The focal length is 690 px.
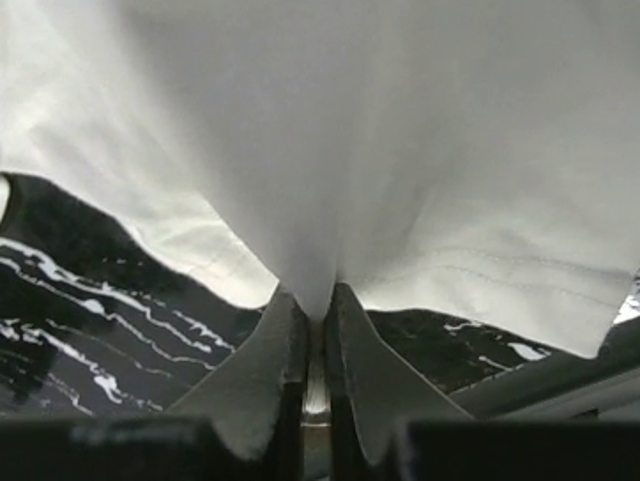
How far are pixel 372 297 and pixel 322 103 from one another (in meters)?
0.055

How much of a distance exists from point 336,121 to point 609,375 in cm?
11.6

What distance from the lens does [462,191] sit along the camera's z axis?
0.144m

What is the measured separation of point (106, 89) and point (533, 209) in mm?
94

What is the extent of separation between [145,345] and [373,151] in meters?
0.134

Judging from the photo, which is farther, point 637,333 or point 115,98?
point 637,333

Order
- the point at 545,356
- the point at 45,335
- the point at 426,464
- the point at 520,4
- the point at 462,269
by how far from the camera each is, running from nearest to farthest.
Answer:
1. the point at 426,464
2. the point at 520,4
3. the point at 462,269
4. the point at 545,356
5. the point at 45,335

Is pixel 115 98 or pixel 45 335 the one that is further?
pixel 45 335

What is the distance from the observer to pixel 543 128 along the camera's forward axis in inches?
5.08

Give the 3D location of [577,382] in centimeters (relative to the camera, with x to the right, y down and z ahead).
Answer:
(7.5, 4.1, 20.2)

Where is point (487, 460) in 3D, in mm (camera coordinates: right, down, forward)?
(8, 11, 34)

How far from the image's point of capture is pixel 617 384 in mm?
199

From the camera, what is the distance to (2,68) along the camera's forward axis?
151mm

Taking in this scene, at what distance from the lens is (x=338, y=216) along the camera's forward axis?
147mm

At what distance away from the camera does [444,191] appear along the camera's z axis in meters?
0.145

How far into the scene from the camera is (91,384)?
0.905 ft

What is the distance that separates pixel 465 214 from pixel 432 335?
0.179ft

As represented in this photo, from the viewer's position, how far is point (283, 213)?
14.9cm

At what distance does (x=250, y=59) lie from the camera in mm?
133

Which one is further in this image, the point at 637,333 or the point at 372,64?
the point at 637,333

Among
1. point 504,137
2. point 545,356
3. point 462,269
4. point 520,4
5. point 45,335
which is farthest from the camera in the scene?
point 45,335

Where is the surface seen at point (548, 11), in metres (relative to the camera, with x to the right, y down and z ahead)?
(0.038, -0.038, 0.111)

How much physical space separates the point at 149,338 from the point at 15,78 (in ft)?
0.357
